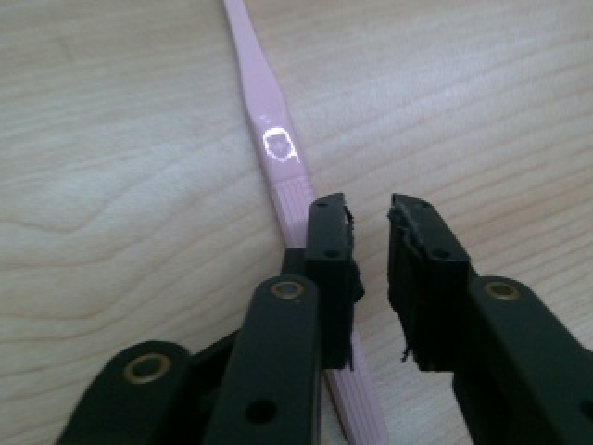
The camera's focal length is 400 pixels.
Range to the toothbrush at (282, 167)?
That's 4.8 inches.
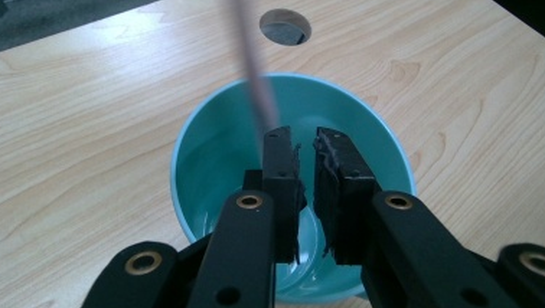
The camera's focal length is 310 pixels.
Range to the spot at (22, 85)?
That's 8.8 inches.
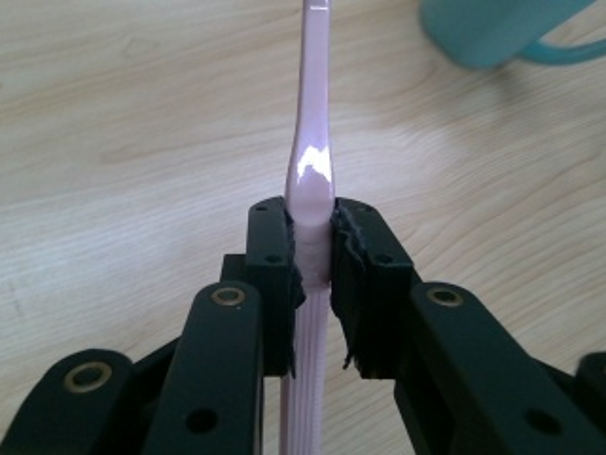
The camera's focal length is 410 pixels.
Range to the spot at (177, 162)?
That's 8.3 inches.
